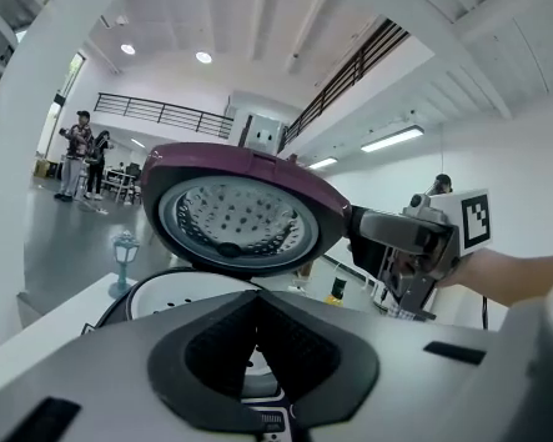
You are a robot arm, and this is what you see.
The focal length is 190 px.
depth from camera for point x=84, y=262 Close to 4.1 ft.
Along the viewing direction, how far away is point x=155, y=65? Looks like 15.5 ft.
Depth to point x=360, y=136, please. 10.9 ft from the camera.
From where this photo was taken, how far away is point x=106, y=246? Around 5.5 ft.
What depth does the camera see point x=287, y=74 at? Its depth is about 19.7 ft.
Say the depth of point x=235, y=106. It's about 20.7 ft away.
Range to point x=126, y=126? The depth is 16.0 ft.
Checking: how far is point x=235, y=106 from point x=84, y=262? About 22.9 ft.
